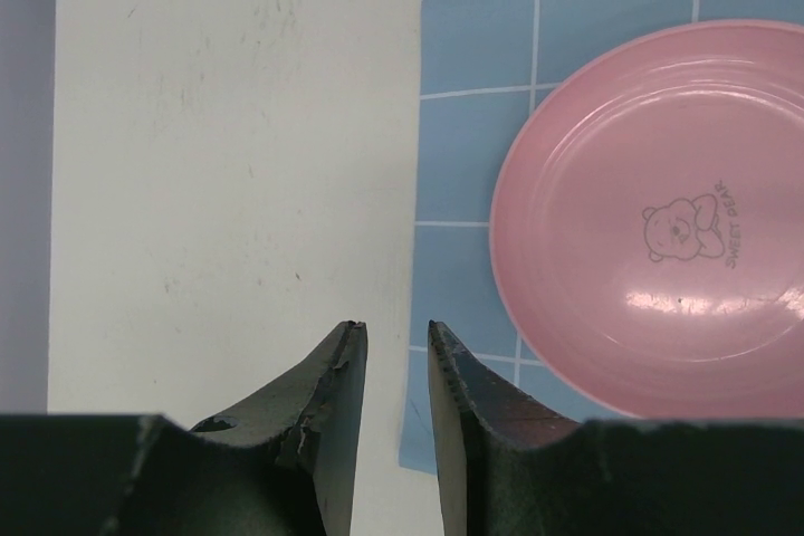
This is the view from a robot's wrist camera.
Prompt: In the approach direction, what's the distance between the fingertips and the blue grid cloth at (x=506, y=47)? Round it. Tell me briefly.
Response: Something like 21 centimetres.

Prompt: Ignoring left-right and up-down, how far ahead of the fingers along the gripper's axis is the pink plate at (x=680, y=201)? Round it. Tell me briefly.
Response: Estimated 11 centimetres.

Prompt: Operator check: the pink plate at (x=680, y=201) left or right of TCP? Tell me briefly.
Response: I'd say right.

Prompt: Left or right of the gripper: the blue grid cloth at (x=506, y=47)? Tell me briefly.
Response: Right, judging by the image.

